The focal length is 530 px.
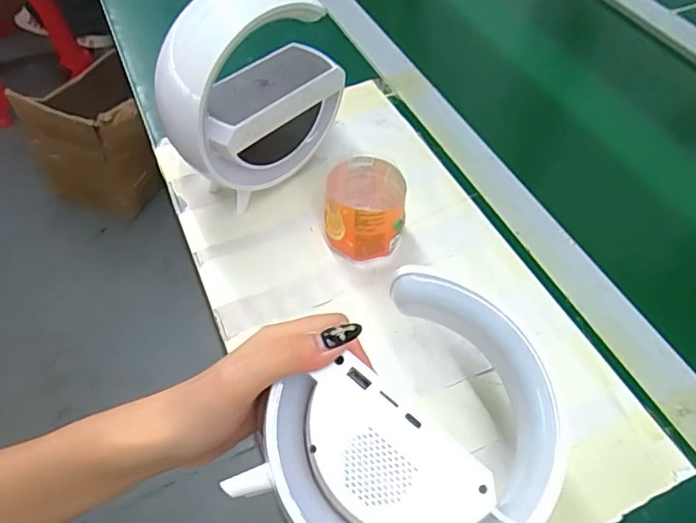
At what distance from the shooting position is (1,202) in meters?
1.43

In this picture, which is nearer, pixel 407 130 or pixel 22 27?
pixel 407 130

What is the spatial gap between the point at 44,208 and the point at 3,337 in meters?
0.37

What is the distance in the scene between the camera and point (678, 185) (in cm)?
212.5

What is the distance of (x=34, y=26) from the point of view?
5.179ft

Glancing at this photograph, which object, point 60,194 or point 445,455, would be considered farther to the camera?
point 60,194

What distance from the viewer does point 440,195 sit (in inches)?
18.47

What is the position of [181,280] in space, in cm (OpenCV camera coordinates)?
(-39.9, 4.5, 127.6)

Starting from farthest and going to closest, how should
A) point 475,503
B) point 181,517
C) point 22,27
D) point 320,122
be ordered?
point 22,27
point 181,517
point 320,122
point 475,503

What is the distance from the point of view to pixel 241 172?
42.4cm

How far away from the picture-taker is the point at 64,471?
0.28 metres

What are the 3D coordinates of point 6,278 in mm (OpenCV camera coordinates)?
(-883, 45, 1376)

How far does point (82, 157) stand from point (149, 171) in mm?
177

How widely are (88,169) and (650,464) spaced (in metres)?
1.34

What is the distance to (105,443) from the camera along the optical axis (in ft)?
0.92

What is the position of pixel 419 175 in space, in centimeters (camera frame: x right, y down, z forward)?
(6.4, -7.7, 47.9)

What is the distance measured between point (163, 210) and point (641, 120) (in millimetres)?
1894

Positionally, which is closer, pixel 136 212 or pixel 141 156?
pixel 141 156

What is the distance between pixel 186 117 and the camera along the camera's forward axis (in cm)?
39.6

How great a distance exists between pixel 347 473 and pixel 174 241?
1145 millimetres

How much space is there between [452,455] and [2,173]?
5.236 ft

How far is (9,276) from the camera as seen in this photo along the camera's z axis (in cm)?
138.1

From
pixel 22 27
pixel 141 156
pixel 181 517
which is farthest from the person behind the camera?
pixel 22 27
